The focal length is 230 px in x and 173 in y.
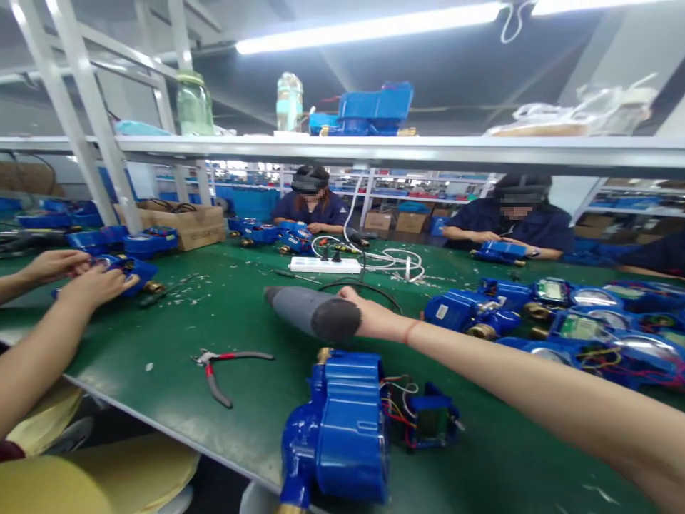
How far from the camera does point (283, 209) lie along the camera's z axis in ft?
4.606

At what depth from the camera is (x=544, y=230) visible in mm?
1144

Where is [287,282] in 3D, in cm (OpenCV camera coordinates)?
(-16.7, 10.3, 66.6)

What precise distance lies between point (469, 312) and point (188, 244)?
917 mm

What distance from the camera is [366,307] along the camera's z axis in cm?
33.9

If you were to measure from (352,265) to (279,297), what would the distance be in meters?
0.436

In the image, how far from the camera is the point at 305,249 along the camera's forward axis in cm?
90.7

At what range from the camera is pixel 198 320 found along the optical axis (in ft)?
1.438

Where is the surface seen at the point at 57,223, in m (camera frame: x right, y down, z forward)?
(-1.236, -0.196, 0.860)

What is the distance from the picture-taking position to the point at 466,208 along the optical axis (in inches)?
57.53

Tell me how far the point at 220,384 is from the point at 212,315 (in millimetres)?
202

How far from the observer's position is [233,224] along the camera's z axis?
40.69 inches

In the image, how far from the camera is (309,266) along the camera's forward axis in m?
0.735

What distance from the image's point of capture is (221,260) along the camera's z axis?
763mm

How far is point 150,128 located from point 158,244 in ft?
1.456

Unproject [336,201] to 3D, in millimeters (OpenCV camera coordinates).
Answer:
(-45, -448, 1388)

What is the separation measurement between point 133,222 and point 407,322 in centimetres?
92.7

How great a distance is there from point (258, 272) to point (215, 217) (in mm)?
451
